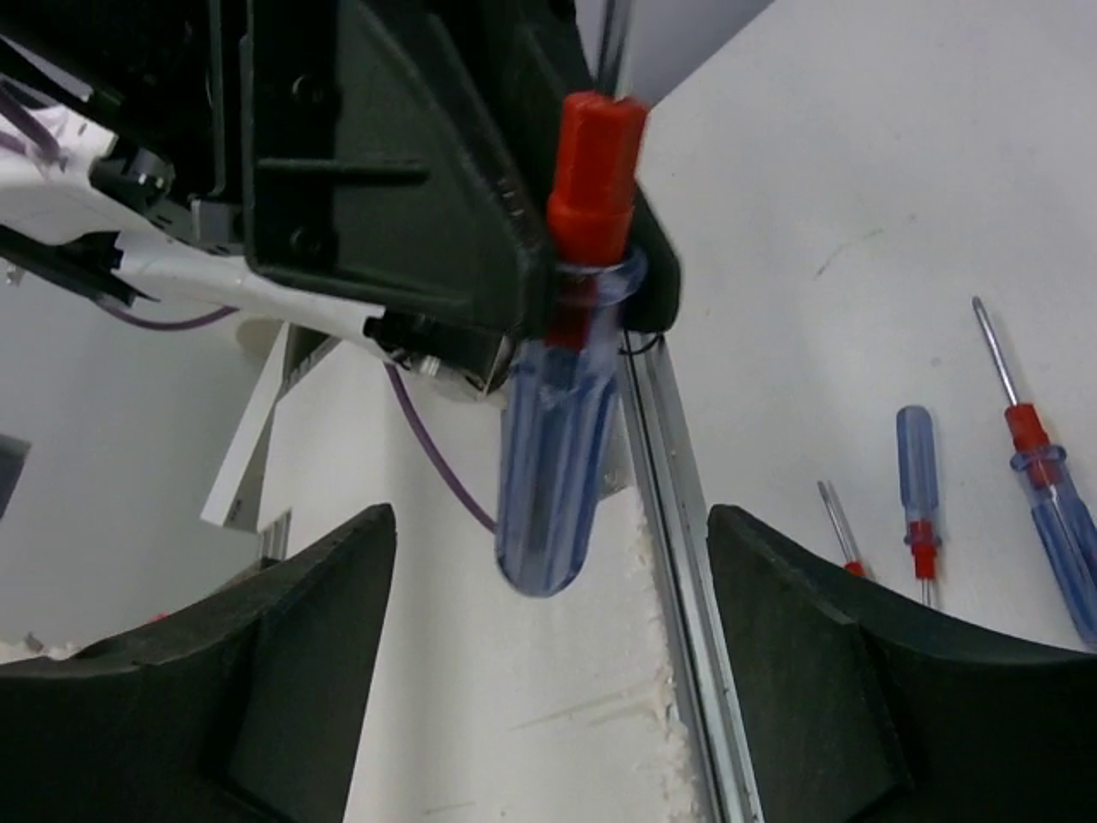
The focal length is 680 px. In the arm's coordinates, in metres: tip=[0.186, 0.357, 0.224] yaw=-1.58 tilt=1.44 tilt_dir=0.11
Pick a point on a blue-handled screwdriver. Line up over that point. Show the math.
Blue-handled screwdriver: at (1060, 515)
Going straight down, the gripper lands at: (920, 668)
Error right in the picture: about 0.072 m
Error up in the picture: about 0.047 m
Picture right, in the arm's axes = (cos(yaw), sin(yaw)) = (cos(-1.58), sin(-1.58)) = (-0.009, -1.000)
Picture up, in the arm's axes = (-sin(yaw), cos(yaw)) = (1.000, -0.009)
Move = error right * picture right + error up * picture up = 0.072 * (-0.009, -1.000) + 0.047 * (1.000, -0.009) = (0.046, -0.072) m
Goal = tip + move = (0.186, 0.357) + (0.046, -0.072) = (0.232, 0.285) m
Distance to move = sqrt(0.046^2 + (-0.072)^2) = 0.085 m
Lined up before moving (within 0.02 m)? 0.085 >= 0.02, so no
